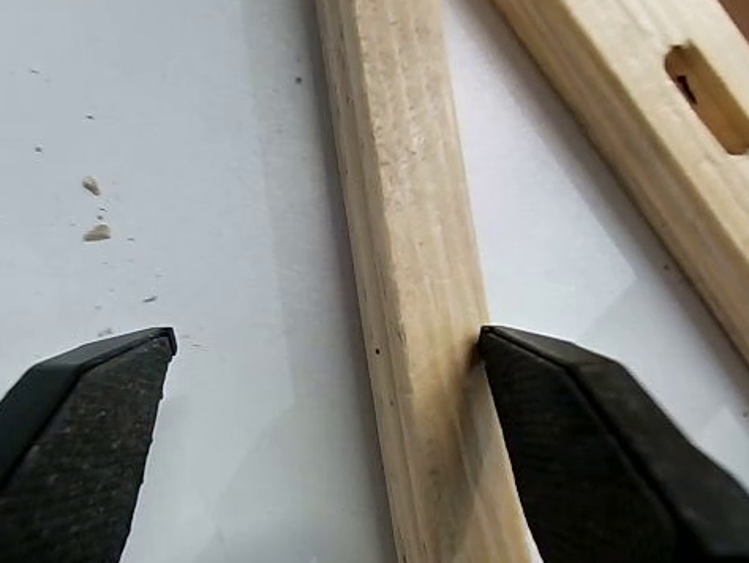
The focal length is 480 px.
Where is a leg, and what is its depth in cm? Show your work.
Position in the image: (416, 293)
Opposite edges: (357, 287), (480, 267)
Size in pixels = sqrt((480 - 357)^2 + (287 - 267)^2) = 125 px
Real size: about 2.9 cm
Distance from the camera = focal length * real size / size in pixels = 480 * 2.9 / 125 = 11.1 cm
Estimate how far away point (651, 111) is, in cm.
11.3
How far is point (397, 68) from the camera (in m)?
0.110
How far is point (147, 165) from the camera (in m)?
0.122
